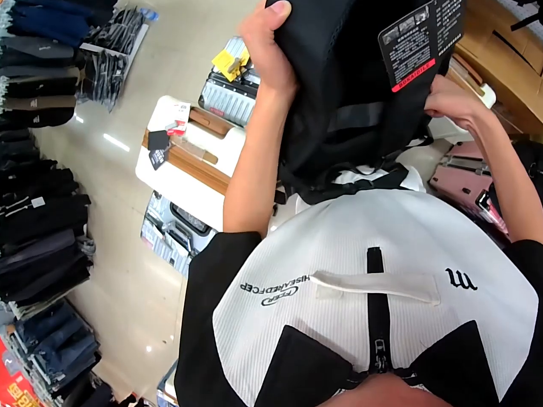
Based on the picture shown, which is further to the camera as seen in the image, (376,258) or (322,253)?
(322,253)

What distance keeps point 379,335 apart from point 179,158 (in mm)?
801

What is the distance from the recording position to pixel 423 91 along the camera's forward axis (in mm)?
288

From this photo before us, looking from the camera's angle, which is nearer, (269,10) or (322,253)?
(269,10)

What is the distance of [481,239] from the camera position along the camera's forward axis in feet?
0.75

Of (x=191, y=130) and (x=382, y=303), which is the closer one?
(x=382, y=303)

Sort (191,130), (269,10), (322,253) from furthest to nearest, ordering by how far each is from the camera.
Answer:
(191,130) > (322,253) > (269,10)

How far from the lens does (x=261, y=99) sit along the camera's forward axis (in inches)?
10.03

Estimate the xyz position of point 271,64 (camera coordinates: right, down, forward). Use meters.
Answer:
(-0.006, -0.118, 0.202)

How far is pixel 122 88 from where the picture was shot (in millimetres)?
1900

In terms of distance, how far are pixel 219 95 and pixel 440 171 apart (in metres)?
1.16

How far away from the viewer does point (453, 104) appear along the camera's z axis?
10.84 inches

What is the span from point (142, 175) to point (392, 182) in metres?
0.89

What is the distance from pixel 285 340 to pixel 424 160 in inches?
61.82

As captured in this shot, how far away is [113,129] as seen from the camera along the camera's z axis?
2.39 metres

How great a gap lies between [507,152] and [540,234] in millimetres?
150

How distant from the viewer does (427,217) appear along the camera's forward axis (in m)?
0.29

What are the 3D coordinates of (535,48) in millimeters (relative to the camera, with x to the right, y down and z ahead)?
(1086, -737, 534)

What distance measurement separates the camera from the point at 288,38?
7.33 inches

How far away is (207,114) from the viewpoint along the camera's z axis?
0.79 meters

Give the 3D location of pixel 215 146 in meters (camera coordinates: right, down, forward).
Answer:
(-0.176, -0.172, 0.775)

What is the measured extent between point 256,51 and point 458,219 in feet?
1.01

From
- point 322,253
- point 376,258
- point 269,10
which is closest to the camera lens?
point 269,10
